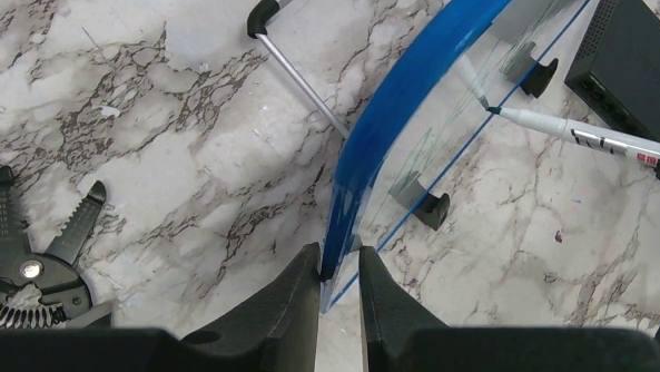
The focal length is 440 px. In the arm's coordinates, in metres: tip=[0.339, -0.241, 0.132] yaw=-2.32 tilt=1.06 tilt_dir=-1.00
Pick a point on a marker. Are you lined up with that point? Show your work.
Marker: at (649, 153)
Going straight down, the gripper lands at: (271, 257)
Offset right in the picture ≈ 0.133 m
Offset up in the picture ≈ 0.043 m
Picture right, in the arm's axes = (cos(yaw), sin(yaw)) = (cos(-2.32), sin(-2.32)) = (-0.681, -0.732)
Picture up, in the arm's axes = (-sin(yaw), cos(yaw)) = (0.732, -0.681)
Move = offset right · picture right + offset up · picture up = 0.133 · (-0.681, -0.732) + 0.043 · (0.732, -0.681) = (-0.059, -0.127) m
Goal = tip + move = (0.339, -0.241) + (-0.059, -0.127) = (0.280, -0.368) m
Length of the move = √((-0.059)² + (-0.127)²) = 0.140 m
Lined up (within 0.02 m)? 0.140 ≥ 0.02, so no
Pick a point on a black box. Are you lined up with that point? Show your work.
Black box: at (631, 71)
Going straight down, the gripper lands at: (271, 257)
Offset right in the picture ≈ 0.283 m
Offset up in the picture ≈ 0.149 m
Picture right, in the arm's axes = (cos(yaw), sin(yaw)) = (cos(-2.32), sin(-2.32)) = (-0.681, -0.732)
Picture up, in the arm's axes = (-sin(yaw), cos(yaw)) = (0.732, -0.681)
Move = offset right · picture right + offset up · picture up = 0.283 · (-0.681, -0.732) + 0.149 · (0.732, -0.681) = (-0.084, -0.309) m
Goal = tip + move = (0.339, -0.241) + (-0.084, -0.309) = (0.255, -0.550) m
Length of the move = √((-0.084)² + (-0.309)²) = 0.320 m
Lined up (within 0.02 m)? 0.320 ≥ 0.02, so no
